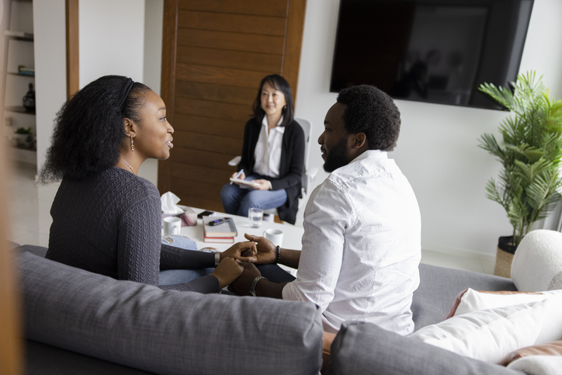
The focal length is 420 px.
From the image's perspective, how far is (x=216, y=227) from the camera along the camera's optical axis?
2064 millimetres

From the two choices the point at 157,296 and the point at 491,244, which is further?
the point at 491,244

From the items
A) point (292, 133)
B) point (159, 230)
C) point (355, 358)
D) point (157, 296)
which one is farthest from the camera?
point (292, 133)

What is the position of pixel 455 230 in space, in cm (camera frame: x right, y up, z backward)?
(141, -35, -338)

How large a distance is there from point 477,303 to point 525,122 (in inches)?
85.4

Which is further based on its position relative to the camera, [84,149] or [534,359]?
[84,149]

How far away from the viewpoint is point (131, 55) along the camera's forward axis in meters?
3.76

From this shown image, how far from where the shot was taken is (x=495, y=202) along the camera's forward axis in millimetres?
3256

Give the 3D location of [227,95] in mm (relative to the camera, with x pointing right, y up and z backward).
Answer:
(-468, 813, -3682)

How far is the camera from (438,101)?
3.21m

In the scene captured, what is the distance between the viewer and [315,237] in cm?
113

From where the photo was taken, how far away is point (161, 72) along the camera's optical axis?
383 cm

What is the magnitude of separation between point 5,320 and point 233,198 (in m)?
2.72

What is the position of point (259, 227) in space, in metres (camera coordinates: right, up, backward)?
(-0.11, -0.21, -2.21)

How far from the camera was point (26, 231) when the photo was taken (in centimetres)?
303

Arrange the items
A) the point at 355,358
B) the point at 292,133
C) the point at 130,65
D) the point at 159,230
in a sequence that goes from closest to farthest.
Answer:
the point at 355,358, the point at 159,230, the point at 292,133, the point at 130,65

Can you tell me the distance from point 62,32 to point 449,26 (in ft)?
9.86

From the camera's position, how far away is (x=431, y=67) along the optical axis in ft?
10.4

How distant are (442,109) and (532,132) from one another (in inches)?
26.4

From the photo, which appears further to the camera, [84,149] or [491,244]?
[491,244]

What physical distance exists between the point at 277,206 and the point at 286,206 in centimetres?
8

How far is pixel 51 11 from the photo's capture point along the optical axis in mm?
3348

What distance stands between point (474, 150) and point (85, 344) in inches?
123
